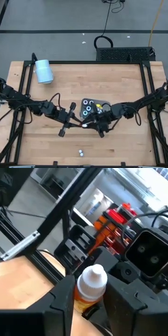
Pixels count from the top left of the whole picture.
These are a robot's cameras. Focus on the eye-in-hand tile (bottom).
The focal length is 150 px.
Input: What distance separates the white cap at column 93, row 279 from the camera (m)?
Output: 0.086 m
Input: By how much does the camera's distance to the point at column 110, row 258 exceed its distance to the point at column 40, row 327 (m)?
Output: 0.127 m
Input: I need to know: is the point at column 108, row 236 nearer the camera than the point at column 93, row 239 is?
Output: no
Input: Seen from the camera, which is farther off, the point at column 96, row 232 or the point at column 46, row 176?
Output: the point at column 46, row 176
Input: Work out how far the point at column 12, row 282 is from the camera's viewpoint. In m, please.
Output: 0.414 m
